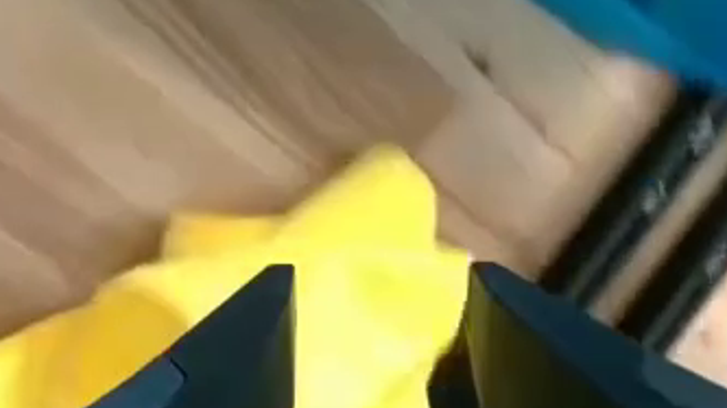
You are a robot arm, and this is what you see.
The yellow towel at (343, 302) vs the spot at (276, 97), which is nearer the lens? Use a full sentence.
In the comparison between the yellow towel at (343, 302) and the spot at (276, 97), the closer to the camera is the yellow towel at (343, 302).
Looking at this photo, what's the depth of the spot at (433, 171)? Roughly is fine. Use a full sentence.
From the viewpoint of this photo, the spot at (433, 171) is 30 cm away.
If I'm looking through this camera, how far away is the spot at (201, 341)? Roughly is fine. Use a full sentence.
The range from the camera to the spot at (201, 341) is 8 cm.
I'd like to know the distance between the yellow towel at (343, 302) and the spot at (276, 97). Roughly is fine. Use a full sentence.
As the crow flies, the yellow towel at (343, 302) to the spot at (276, 97) is 9 cm.
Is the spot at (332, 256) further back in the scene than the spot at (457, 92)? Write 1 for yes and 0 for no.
0
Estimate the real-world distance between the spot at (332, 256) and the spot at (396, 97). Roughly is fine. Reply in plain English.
Straight-line distance, the spot at (332, 256) to the spot at (396, 97): 8 cm.
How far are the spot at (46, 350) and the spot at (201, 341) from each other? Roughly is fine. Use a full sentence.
The real-world distance between the spot at (46, 350) and the spot at (201, 341) is approximately 19 cm.
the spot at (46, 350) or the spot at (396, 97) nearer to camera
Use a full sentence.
Of the spot at (46, 350) and the spot at (396, 97), the camera is closer to the spot at (46, 350).
